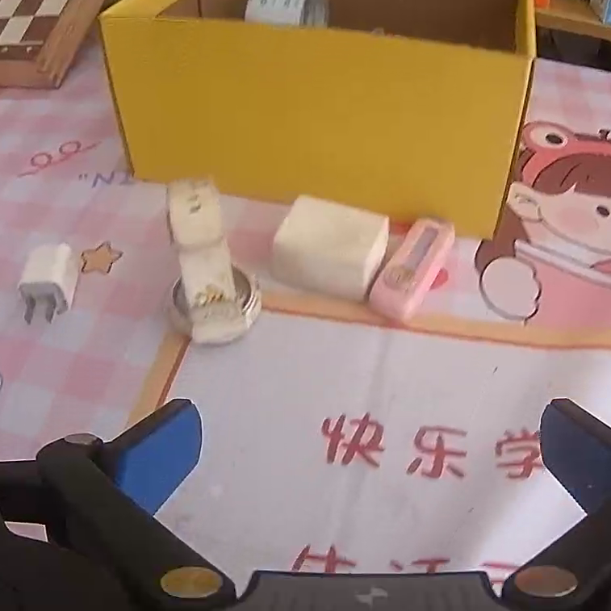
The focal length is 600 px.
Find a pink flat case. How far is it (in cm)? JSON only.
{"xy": [414, 268], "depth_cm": 30.8}
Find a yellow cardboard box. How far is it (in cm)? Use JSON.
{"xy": [320, 123], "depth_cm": 31.4}
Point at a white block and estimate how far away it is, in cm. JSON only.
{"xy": [329, 248], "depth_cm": 29.8}
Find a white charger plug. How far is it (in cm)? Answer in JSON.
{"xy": [47, 280], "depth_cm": 28.0}
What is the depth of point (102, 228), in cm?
34.4
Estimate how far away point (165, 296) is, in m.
0.31
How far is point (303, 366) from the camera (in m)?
0.28
